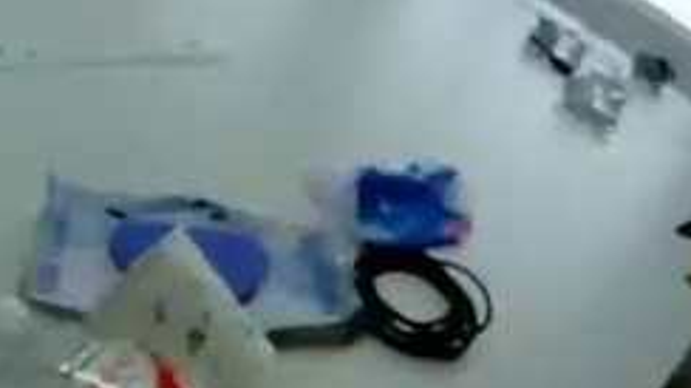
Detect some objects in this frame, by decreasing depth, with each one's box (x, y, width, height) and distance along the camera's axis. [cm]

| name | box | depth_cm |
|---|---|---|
| black coiled cable | [354, 246, 139, 117] | 43.9 |
| blue wipes package | [20, 176, 337, 170] | 40.7 |

